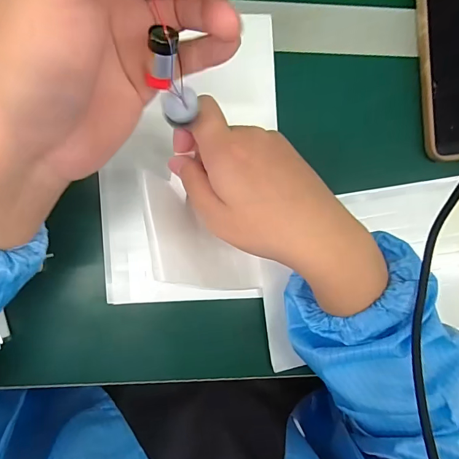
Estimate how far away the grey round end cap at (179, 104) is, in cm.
22.1
